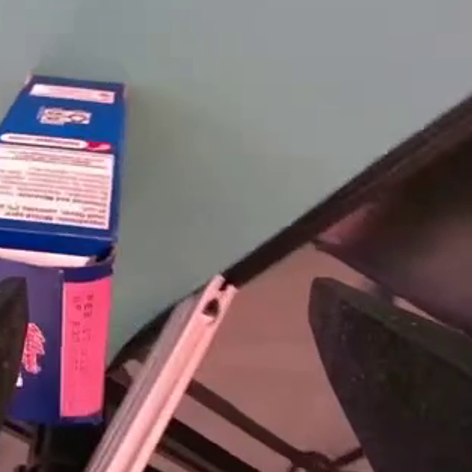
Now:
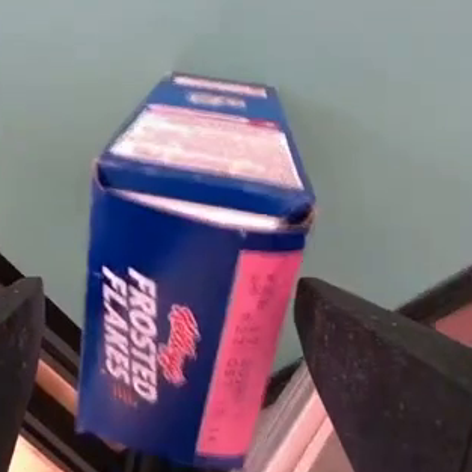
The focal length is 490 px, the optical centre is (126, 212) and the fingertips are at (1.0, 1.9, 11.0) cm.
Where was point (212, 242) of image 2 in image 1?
[41, 278]
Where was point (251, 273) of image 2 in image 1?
[73, 296]
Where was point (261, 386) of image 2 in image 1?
[102, 365]
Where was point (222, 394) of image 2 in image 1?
[71, 375]
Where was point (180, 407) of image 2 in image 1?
[42, 388]
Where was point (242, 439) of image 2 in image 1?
[95, 402]
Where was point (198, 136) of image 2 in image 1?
[35, 175]
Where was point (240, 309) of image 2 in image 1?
[71, 320]
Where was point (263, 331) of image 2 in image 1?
[92, 331]
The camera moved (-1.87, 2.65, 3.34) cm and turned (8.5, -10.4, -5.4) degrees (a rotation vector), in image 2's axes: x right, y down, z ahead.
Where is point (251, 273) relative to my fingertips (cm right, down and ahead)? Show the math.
In image 1: (73, 296)
Lens distortion: small
Without the rotation = (73, 296) rotated by (-8.5, 10.4, 5.4) degrees = (150, 371)
Parallax in x = 150 − 251 = -101 px
Pixels from centre = 150 − 126 = 24 px
Depth = (focal length × move right − pixels from centre × move ahead) ÷ parallax = (490 × (-1.87) − 24 × 3.34) ÷ (-101) = (-916.3 − 80.16) ÷ (-101) = -996.46 ÷ (-101) = 9.9 cm
Right of the camera = (x − centre x) × depth ÷ focal length = (251 − 126) × 9.9 ÷ 490 = 2.5 cm
Down from the camera = (y − centre y) × depth ÷ focal length = (273 − 212) × 9.9 ÷ 490 = 1.2 cm
From the fingertips = (right, down, depth) − fingertips = (2.5, 1.2, 9.9) − (1.0, 1.9, 11.0) = (1.5, -0.7, -1.1) cm
Between the fingers? maybe
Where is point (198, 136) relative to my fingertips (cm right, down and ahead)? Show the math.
In image 1: (35, 175)
Lens distortion: small
Without the rotation = (35, 175) rotated by (-8.5, 10.4, 5.4) degrees = (125, 244)
Parallax in y = 244 − 136 = 108 px
Pixels from centre = 244 − 212 = 32 px
Depth = (focal length × move down − pixels from centre × move ahead) ÷ parallax = (490 × 2.65 − 32 × 3.34) ÷ 108 = (1298.5 − 106.88) ÷ 108 = 1191.62 ÷ 108 = 11.0 cm
Right of the camera = (x − centre x) × depth ÷ focal length = (198 − 126) × 11.0 ÷ 490 = 1.6 cm
Down from the camera = (y − centre y) × depth ÷ focal length = (136 − 212) × 11.0 ÷ 490 = -1.7 cm
From the fingertips = (right, down, depth) − fingertips = (1.6, -1.7, 11.0) − (1.0, 1.9, 11.0) = (0.6, -3.6, 0.0) cm
Between the fingers? no
